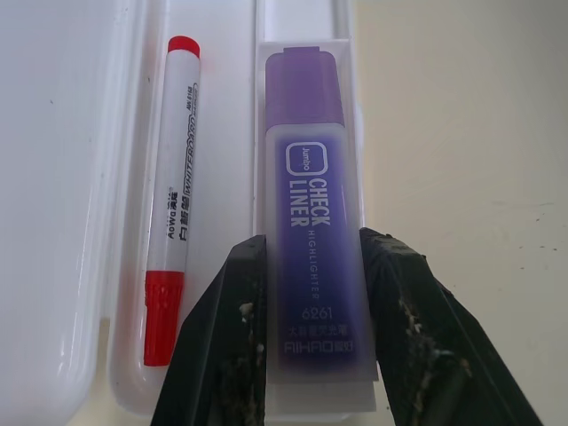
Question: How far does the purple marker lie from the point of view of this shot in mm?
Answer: about 83 millimeters

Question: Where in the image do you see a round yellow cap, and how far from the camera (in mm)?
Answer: not in view

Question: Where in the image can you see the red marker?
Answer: (173, 248)

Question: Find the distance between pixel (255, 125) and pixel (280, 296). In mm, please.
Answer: about 92 millimeters

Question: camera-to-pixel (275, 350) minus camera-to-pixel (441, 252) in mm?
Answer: about -63 millimeters

